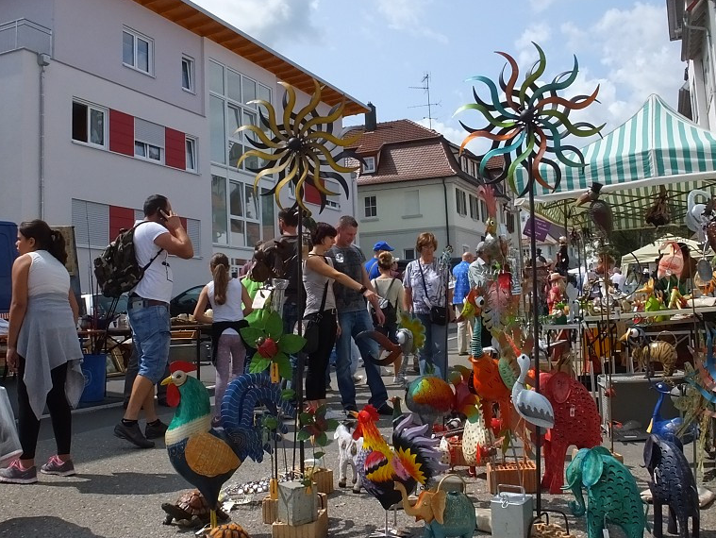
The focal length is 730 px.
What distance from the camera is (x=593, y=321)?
19.2 feet

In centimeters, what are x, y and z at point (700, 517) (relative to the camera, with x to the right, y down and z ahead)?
(168, 122, 356)

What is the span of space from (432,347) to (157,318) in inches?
124

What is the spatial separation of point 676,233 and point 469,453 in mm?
8127

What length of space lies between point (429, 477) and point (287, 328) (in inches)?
123

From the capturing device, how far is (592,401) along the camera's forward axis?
11.5 ft

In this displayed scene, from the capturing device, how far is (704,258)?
5.84 metres

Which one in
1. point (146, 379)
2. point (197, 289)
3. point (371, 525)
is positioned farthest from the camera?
point (197, 289)

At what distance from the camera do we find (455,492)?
10.2 ft

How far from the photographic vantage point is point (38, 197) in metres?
17.8

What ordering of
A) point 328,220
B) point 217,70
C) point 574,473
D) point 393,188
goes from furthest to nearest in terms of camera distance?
point 393,188, point 328,220, point 217,70, point 574,473

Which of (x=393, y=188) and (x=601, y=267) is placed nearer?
(x=601, y=267)

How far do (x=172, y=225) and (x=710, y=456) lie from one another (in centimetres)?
405

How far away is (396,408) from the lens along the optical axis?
161 inches

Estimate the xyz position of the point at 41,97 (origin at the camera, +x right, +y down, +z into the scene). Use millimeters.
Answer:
(-7755, -4198, 18042)

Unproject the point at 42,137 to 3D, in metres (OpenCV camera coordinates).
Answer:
(-7.68, -3.21, 17.98)

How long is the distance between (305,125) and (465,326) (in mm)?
8496

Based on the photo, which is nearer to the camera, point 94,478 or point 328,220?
point 94,478

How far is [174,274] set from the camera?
2193cm

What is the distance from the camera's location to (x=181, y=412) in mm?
3582

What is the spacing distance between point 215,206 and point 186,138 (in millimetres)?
2427

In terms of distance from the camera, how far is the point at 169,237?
5321mm

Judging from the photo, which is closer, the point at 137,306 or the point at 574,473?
the point at 574,473
